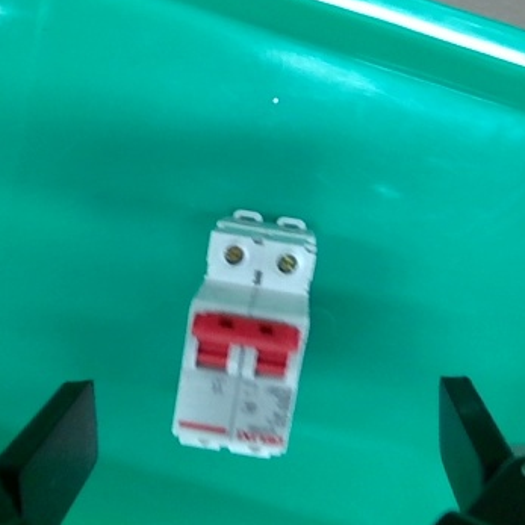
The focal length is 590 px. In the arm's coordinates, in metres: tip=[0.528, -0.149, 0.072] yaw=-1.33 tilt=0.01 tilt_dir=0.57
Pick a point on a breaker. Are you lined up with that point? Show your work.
Breaker: pixel (247, 332)
Spot straight below the gripper: (269, 371)
Gap right in the image ≈ -0.006 m
Gap up in the image ≈ 0.014 m
Image right, in the arm's axes = (cos(yaw), sin(yaw)) = (cos(-1.33), sin(-1.33)) = (0.238, -0.971)
Image up, in the arm's axes = (-sin(yaw), cos(yaw)) = (0.971, 0.238)
Move = gap right × image right + gap up × image up = -0.006 × (0.238, -0.971) + 0.014 × (0.971, 0.238) = (0.012, 0.009) m
Goal = tip + move = (0.528, -0.149) + (0.012, 0.009) = (0.540, -0.140) m
Distance to move = √(0.012² + 0.009²) = 0.015 m
Lined up (within 0.02 m)? 0.015 < 0.02, so yes
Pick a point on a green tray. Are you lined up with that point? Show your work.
Green tray: pixel (71, 74)
Spot straight below the gripper: (269, 371)
Gap right in the image ≈ -0.078 m
Gap up in the image ≈ 0.093 m
Image right, in the arm's axes = (cos(yaw), sin(yaw)) = (cos(-1.33), sin(-1.33)) = (0.238, -0.971)
Image up, in the arm's axes = (-sin(yaw), cos(yaw)) = (0.971, 0.238)
Move = gap right × image right + gap up × image up = -0.078 × (0.238, -0.971) + 0.093 × (0.971, 0.238) = (0.072, 0.098) m
Goal = tip + move = (0.528, -0.149) + (0.072, 0.098) = (0.600, -0.051) m
Distance to move = √(0.072² + 0.098²) = 0.122 m
Lined up (within 0.02 m)? 0.122 ≥ 0.02, so no
